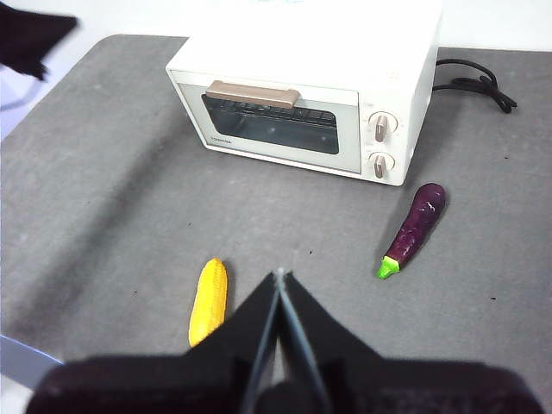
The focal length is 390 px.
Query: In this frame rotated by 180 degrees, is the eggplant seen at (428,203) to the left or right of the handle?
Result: Left.
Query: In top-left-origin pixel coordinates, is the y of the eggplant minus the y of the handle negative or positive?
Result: Positive.
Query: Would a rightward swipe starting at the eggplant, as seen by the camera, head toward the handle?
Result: No.
